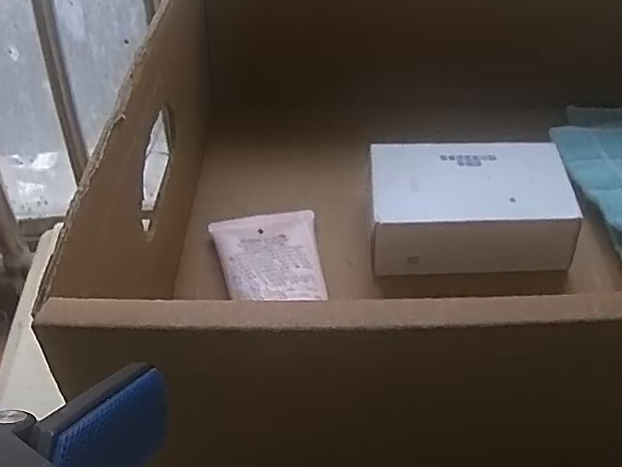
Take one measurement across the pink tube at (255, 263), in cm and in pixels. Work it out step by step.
True size ≈ 5.2 cm
Endpoints: (221, 269), (318, 253)
Size in the image = sqrt((318 - 221)^2 + (269 - 253)^2) = 98 px
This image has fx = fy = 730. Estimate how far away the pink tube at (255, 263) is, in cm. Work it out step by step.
Distance = focal length * true size / size in the image = 730 * 5.2 / 98 = 38.7 cm
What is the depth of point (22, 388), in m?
0.319
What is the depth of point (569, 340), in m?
0.211
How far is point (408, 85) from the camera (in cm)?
48.7
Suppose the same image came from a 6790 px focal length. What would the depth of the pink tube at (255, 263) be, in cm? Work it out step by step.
Distance = focal length * true size / size in the image = 6790 * 5.2 / 98 = 360.3 cm
